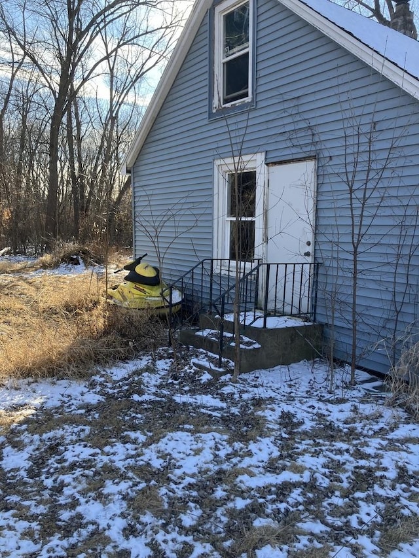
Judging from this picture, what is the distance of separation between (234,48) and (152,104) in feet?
8.21

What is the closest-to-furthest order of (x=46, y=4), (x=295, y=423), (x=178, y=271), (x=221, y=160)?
(x=295, y=423)
(x=221, y=160)
(x=178, y=271)
(x=46, y=4)

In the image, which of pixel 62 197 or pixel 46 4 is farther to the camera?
pixel 62 197

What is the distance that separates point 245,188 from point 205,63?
266 cm

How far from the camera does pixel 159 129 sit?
361 inches

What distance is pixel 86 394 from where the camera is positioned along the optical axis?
4383mm

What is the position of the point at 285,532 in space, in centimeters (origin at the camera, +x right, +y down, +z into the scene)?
(44, 148, 233)

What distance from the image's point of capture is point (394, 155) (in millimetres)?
4648

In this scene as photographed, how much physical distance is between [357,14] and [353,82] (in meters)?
3.81

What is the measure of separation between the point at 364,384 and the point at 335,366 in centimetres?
58

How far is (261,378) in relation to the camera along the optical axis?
4.79 metres

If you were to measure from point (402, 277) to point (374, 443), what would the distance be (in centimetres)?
215

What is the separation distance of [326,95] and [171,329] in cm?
381

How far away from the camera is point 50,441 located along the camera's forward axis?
3391 millimetres

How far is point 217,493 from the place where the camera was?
2.70 meters

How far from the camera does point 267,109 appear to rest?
20.5 feet

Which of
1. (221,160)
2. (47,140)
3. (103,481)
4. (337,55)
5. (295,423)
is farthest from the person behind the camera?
(47,140)

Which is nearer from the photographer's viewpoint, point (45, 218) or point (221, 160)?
point (221, 160)

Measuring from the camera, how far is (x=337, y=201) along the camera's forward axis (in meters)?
5.26

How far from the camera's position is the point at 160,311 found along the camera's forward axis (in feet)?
23.5

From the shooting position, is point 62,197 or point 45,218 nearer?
point 45,218

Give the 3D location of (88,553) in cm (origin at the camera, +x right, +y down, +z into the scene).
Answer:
(-66, 150, 219)

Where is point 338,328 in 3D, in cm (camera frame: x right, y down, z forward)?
(174, 66, 541)
